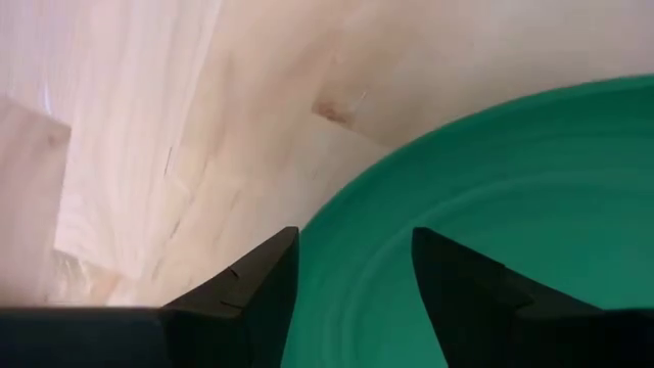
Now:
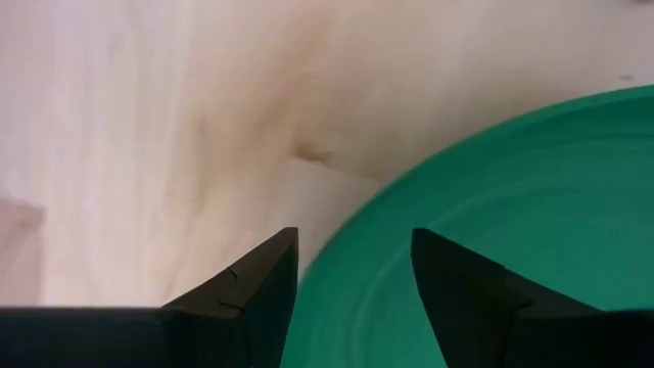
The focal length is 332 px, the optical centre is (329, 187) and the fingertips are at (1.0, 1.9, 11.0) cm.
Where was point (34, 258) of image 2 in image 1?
[57, 175]
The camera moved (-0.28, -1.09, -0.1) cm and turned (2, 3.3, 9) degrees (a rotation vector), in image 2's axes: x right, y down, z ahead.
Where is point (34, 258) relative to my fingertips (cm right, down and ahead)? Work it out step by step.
Match in image 1: (57, 175)
Lens distortion: small
With the camera's turn undone = (57, 175) rotated by (-2, -3.3, -9) degrees = (26, 233)
Disparity in y = 233 - 258 = -25 px
Pixels from centre = 233 - 187 = 46 px
Depth = (focal length * move down - pixels from centre * move ahead) / disparity = (332 * (-1.09) - 46 * (-0.1)) / (-25) = (-361.88 - (-4.6)) / (-25) = -357.28 / (-25) = 14.3 cm
Right of the camera ~ -12.9 cm
Down from the camera ~ 3.1 cm
From the fingertips = (right, down, depth) - fingertips = (-12.9, 3.1, 14.3) - (1.0, 1.9, 11.0) = (-13.9, 1.2, 3.3) cm
Would the fingertips close on that exact spot? no
